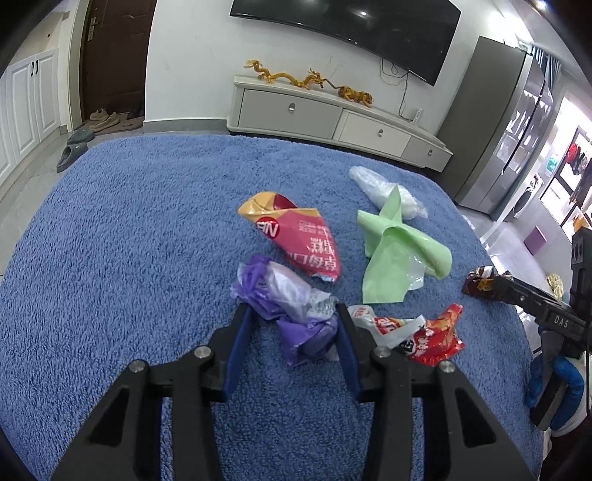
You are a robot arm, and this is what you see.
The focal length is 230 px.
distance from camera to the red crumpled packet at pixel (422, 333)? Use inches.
About 4.6 in.
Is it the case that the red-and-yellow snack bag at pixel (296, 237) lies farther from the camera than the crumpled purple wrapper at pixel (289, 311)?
Yes.
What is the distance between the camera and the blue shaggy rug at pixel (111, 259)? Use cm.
Maybe 12.1 cm.
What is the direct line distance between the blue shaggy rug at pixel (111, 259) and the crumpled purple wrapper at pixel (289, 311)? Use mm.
Just about 127 mm.
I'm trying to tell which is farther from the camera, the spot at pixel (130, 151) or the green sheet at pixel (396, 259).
The spot at pixel (130, 151) is the farther one.
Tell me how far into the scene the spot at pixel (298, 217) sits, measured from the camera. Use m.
0.139 m from the camera.
